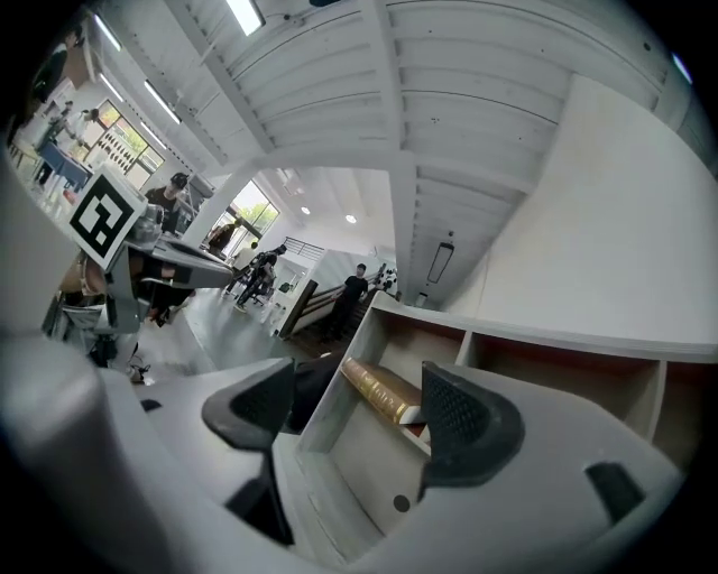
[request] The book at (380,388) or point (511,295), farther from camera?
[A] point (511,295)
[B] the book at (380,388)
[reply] [A] point (511,295)
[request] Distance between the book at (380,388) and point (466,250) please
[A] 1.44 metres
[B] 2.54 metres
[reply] [B] 2.54 metres
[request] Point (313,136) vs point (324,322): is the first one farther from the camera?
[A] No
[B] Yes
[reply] [A] No
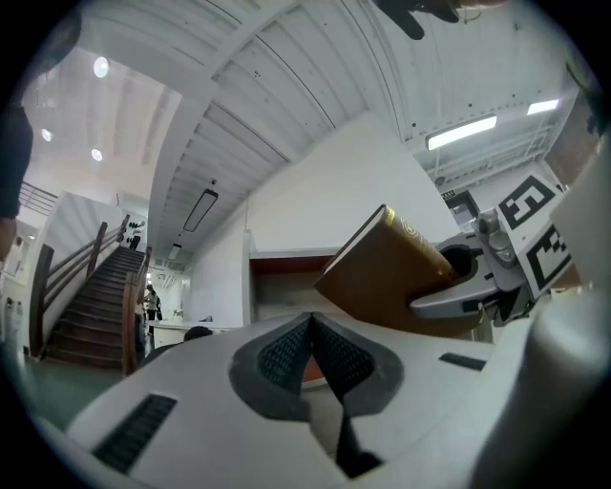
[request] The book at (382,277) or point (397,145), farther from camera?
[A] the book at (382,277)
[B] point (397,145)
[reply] [B] point (397,145)
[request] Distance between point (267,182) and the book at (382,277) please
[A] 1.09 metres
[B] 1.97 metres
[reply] [B] 1.97 metres
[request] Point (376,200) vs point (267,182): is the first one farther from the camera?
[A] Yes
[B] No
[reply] [B] No
